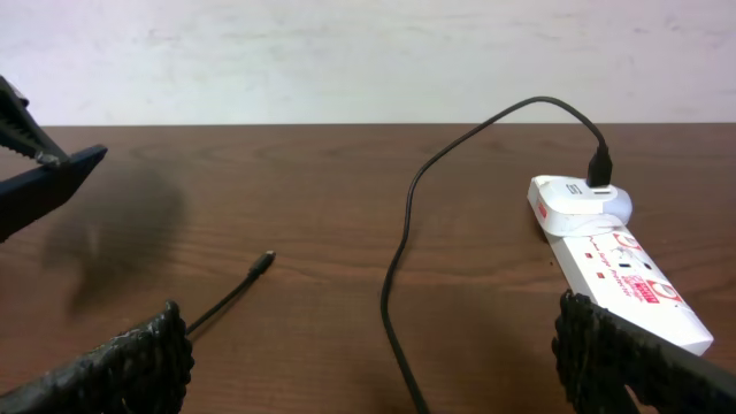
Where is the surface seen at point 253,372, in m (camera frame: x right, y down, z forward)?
(-0.076, 0.115, 0.256)

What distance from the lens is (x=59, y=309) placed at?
31.2cm

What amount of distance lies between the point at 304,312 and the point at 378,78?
1.298 feet

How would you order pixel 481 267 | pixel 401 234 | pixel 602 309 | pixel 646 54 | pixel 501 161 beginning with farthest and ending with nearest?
pixel 646 54, pixel 501 161, pixel 401 234, pixel 481 267, pixel 602 309

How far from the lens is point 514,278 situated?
0.313m

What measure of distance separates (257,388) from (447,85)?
482 millimetres

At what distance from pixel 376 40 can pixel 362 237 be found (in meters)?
0.319

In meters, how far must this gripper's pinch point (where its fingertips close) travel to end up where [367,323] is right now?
0.198

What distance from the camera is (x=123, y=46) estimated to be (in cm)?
58.1

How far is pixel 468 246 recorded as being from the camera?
0.351 m

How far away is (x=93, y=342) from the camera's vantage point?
0.930ft

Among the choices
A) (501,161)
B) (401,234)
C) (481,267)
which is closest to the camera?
(481,267)

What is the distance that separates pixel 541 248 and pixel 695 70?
0.420 meters

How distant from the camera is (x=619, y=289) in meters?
0.265

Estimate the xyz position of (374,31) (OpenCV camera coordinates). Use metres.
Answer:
(0.014, -0.249, 0.532)

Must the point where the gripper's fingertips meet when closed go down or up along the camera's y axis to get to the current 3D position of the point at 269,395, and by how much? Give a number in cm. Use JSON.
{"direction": "down", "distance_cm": 8.9}

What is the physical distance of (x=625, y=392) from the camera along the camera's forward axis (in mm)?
80

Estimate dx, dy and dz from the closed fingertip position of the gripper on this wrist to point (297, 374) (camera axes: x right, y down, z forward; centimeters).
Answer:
(-4.5, 8.0, 15.8)

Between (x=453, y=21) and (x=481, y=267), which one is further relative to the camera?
(x=453, y=21)

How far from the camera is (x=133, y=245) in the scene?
14.93 inches

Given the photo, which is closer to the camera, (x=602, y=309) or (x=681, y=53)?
(x=602, y=309)

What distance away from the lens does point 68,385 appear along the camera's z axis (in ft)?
0.208

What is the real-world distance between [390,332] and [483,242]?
13.6 centimetres

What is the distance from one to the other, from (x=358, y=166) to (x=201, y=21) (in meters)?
0.325

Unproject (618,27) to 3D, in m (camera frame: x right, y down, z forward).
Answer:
(0.343, -0.241, 0.499)

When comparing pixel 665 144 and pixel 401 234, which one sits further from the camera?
pixel 665 144

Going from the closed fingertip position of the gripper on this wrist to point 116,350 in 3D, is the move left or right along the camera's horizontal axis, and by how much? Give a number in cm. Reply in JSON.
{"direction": "left", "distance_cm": 4.9}
